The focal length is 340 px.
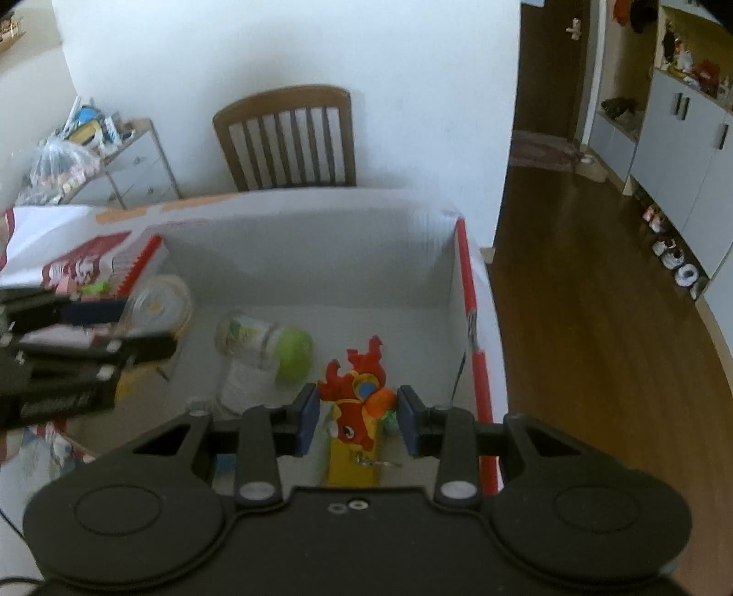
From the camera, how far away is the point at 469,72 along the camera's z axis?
2.676 ft

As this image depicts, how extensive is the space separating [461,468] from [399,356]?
0.23 meters

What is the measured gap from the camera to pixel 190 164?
1.13 m

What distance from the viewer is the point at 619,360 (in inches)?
41.69

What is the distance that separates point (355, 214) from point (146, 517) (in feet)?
0.81

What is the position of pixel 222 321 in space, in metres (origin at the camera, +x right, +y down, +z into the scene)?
(-0.122, 0.007, 0.286)

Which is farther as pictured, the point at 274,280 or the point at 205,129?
the point at 205,129

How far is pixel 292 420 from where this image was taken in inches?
3.88

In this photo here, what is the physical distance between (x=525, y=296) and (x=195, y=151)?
4.737 feet

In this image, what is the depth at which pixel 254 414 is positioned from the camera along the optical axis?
0.09 metres

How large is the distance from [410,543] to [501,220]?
1816mm

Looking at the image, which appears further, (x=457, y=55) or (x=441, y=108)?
(x=441, y=108)

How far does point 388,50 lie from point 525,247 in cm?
109.7

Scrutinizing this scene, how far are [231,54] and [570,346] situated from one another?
1.59 meters

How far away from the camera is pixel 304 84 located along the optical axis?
2.944 ft

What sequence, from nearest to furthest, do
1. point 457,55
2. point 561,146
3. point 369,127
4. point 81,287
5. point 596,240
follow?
1. point 81,287
2. point 457,55
3. point 369,127
4. point 596,240
5. point 561,146

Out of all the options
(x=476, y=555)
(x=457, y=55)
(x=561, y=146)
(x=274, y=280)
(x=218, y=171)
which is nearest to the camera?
(x=476, y=555)

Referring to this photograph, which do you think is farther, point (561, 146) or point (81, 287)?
point (561, 146)

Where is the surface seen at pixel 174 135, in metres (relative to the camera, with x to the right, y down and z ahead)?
(-0.706, -0.676, 1.033)

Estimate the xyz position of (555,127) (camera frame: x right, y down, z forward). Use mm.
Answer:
(1603, -1529, 2162)

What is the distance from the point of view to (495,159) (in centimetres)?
104.8

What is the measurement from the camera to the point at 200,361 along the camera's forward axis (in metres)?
0.31

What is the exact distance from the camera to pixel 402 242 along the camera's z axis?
27.4 cm
